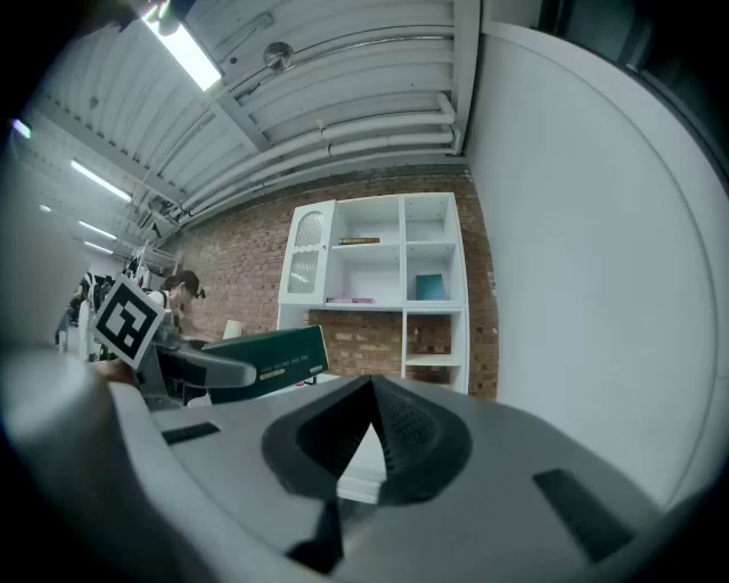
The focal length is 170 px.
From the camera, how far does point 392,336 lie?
1066 millimetres

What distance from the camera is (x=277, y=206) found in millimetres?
1556

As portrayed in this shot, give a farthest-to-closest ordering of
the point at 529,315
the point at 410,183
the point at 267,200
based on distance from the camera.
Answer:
the point at 267,200 > the point at 410,183 > the point at 529,315

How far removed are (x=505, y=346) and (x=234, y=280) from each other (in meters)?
2.32

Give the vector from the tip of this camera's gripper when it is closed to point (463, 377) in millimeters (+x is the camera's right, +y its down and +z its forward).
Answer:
(425, 335, 555)

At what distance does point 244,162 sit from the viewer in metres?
1.21

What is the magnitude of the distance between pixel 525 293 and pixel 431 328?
22.34 inches

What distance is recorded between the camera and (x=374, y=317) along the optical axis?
1.11m

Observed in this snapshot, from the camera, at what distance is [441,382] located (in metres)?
0.93

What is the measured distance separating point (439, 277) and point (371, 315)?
1.603 ft

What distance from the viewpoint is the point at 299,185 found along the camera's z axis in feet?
5.13

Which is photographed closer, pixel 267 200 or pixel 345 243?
pixel 345 243

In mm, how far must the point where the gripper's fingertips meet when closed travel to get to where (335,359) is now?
1115

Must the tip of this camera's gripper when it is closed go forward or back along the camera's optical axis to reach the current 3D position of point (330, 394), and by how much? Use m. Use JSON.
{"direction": "back", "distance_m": 0.029}

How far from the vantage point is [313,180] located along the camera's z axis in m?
1.53

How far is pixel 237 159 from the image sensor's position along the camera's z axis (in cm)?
140.1

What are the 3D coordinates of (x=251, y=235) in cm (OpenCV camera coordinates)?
(-123.8, -58.0, 156.0)

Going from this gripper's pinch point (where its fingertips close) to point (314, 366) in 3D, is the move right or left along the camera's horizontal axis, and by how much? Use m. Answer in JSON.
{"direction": "left", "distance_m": 0.068}

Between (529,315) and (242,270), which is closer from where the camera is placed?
(529,315)

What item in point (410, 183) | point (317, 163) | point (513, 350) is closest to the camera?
point (513, 350)

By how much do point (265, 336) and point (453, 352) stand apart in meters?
0.91

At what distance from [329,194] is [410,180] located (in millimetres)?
724

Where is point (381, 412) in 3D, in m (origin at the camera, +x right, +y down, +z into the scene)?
(0.007, 0.074, 0.091)

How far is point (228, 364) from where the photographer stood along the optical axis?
14.1 centimetres

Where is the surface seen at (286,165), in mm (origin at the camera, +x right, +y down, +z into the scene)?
(-751, -1137, 1280)

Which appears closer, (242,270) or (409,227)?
(409,227)

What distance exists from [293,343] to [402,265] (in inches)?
27.37
